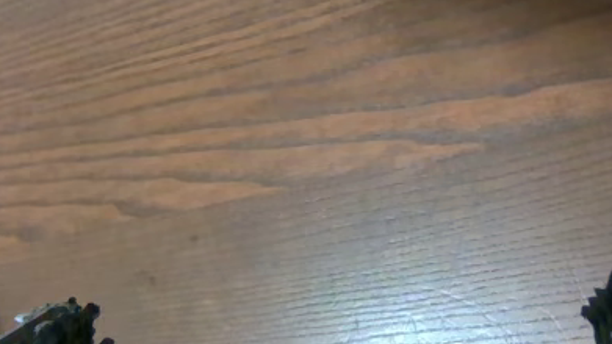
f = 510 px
Question: Could you estimate how far pixel (268,266) is from the camera? (in cm) Round it.
Answer: 28

Question: Which is nearer to us in this shot, pixel (129,168) or pixel (390,86)?
Answer: pixel (390,86)

Question: What is the true 3D distance from pixel (129,21) to pixel (313,282)? (in cm) Round it.
Answer: 18

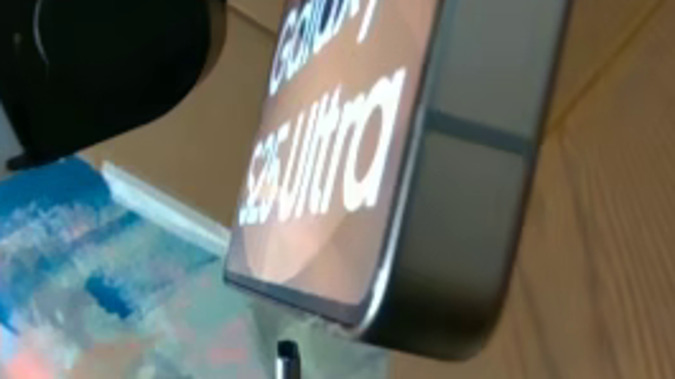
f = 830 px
Question: Could you estimate how far pixel (192,80) is from the camera? (in cm) Round it.
Answer: 24

Question: Which is nearer to us in this shot, pixel (166,67) or pixel (286,232)?
Answer: pixel (286,232)

Question: What is the true 3D distance from pixel (166,67) to pixel (286,232)? (in cm) Round it.
Answer: 16

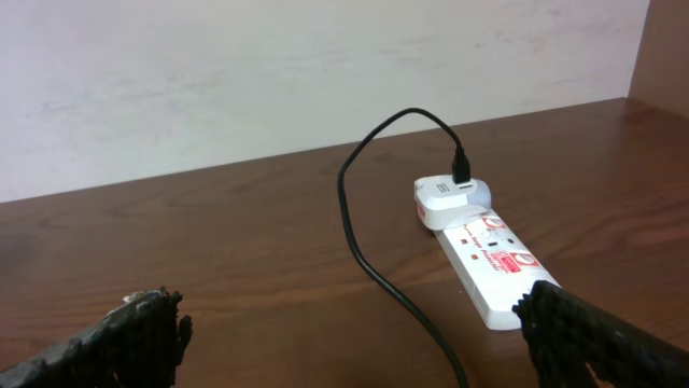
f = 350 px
Question: Could you estimate how far pixel (601,354) is from the camera? (in cm) Round it.
Answer: 7

Question: Which is nearer to us in this shot, pixel (531,150) or pixel (374,137)?
Answer: pixel (531,150)

Question: What is the true 3D distance from pixel (272,171) to pixel (374,137)? (in cm) Round it.
Answer: 19

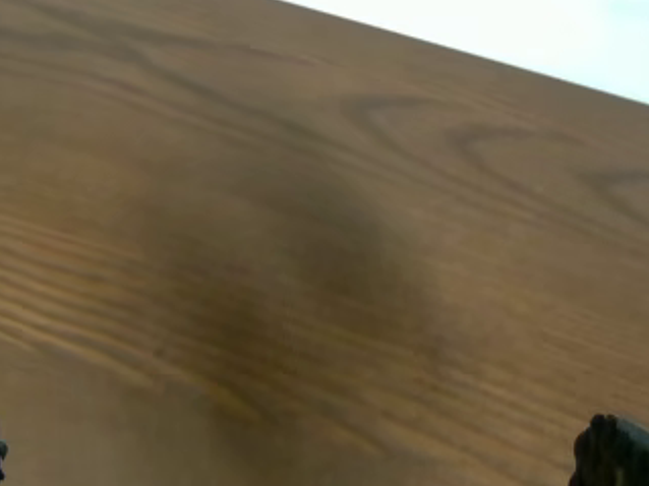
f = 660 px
Question: Could you estimate how far pixel (436,247) is from the camera? (in cm) Round it.
Answer: 48

Question: Which is nearer to us in this shot, pixel (436,291) or pixel (397,49)?
Answer: pixel (436,291)

Question: What is the true 3D distance from pixel (570,175) to pixel (287,55)? (in cm) Round it.
Answer: 25

